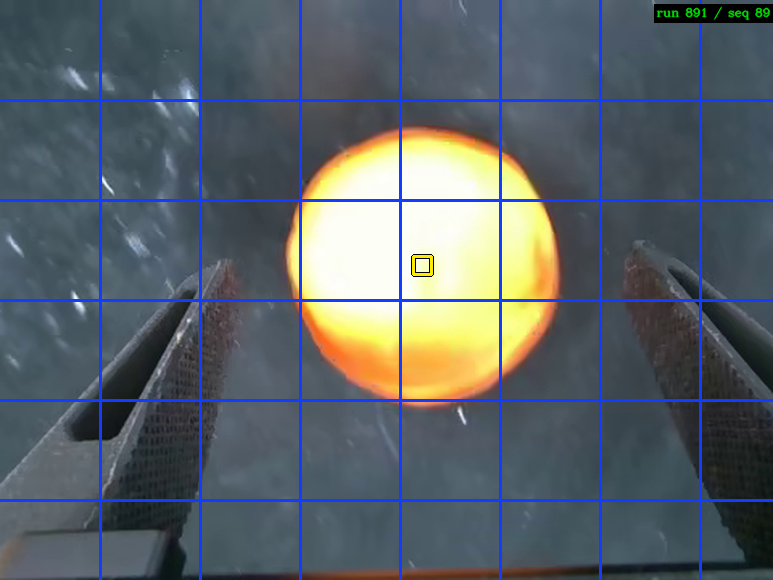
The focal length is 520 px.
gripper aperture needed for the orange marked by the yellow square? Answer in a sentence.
The orange marked by the yellow square is roughly 6 cm across.
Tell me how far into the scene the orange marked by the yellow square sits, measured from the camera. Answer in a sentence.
From the lens, the orange marked by the yellow square is about 11 cm away.
